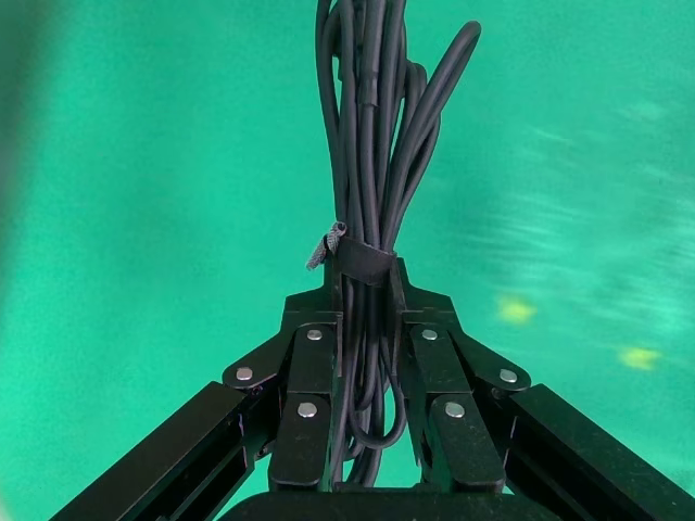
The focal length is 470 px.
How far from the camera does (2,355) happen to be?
0.994 ft

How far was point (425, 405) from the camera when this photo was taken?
9.9 centimetres

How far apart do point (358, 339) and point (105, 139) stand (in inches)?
8.25

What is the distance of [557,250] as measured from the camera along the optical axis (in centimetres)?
23.3

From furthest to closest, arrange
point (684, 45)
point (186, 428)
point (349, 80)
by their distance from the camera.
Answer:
point (684, 45) → point (349, 80) → point (186, 428)

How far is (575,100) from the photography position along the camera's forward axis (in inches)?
8.77

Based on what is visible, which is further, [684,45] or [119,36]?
[119,36]

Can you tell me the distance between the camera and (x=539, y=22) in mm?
221

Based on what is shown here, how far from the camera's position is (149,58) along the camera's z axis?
25.9 cm

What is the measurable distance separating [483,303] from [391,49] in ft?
0.48

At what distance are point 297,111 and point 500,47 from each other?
10.4 cm

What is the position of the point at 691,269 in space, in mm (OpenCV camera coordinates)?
(161, 4, 222)

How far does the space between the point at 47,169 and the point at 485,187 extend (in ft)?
0.83

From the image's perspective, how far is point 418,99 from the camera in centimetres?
14.9

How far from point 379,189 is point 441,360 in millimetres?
60

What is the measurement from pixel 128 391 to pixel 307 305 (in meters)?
0.21

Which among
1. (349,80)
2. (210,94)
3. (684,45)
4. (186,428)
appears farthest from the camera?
(210,94)

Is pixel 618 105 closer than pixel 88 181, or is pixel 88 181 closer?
pixel 618 105

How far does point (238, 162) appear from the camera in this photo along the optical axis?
10.22 inches

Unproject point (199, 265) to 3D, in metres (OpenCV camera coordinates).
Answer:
(-0.086, 0.003, 0.272)

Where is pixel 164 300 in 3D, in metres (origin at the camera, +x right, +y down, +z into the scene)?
(-0.109, 0.024, 0.278)

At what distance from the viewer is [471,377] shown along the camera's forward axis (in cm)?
11.1
